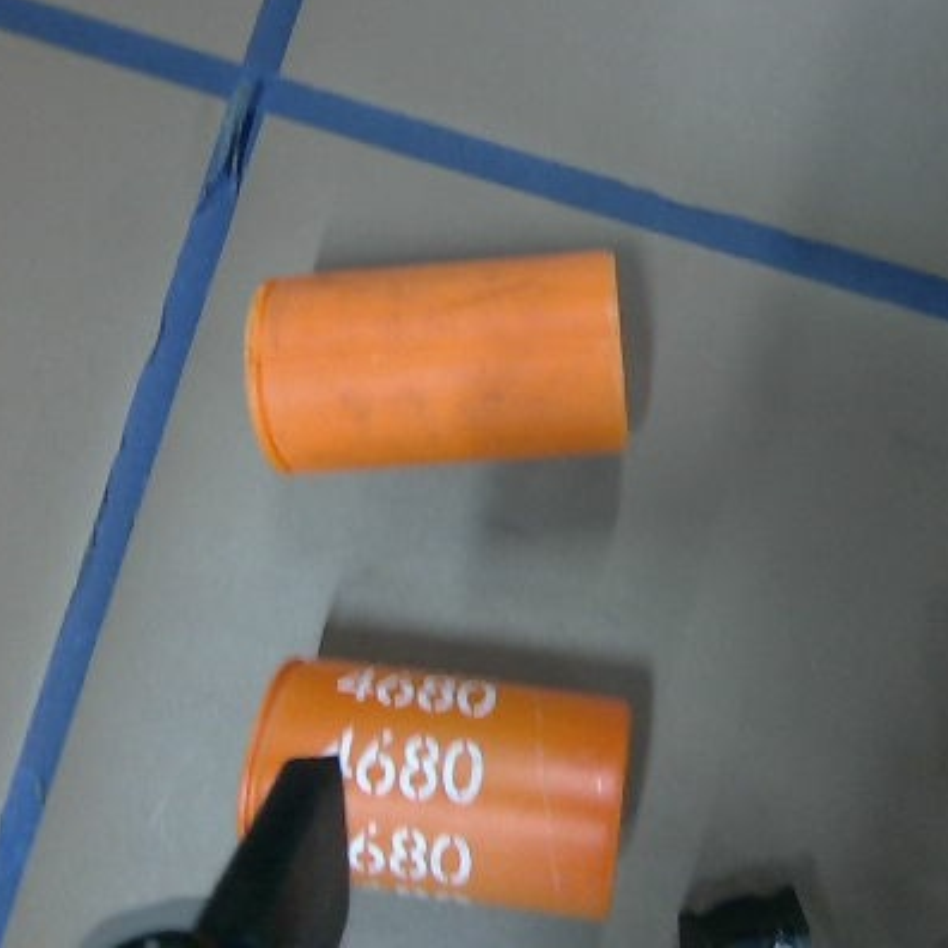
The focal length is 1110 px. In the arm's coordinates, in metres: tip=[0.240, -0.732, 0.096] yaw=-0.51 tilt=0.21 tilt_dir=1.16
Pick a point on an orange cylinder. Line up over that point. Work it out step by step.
Orange cylinder: at (482, 781)
Going straight down, the gripper lands at: (655, 662)
Offset right in the picture ≈ -0.038 m
Offset up in the picture ≈ -0.021 m
Picture right, in the arm's axes = (cos(yaw), sin(yaw)) = (cos(-0.51), sin(-0.51)) = (0.873, -0.488)
Picture up, in the arm's axes = (-sin(yaw), cos(yaw)) = (0.488, 0.873)
Move = offset right · picture right + offset up · picture up = -0.038 · (0.873, -0.488) + (-0.021) · (0.488, 0.873) = (-0.043, 0.000) m
New position = tip + move = (0.240, -0.732) + (-0.043, 0.000) = (0.197, -0.732) m
Distance to move = √((-0.043)² + 0.000²) = 0.043 m
Lined up before the move (within 0.02 m)? 0.043 ≥ 0.02, so no
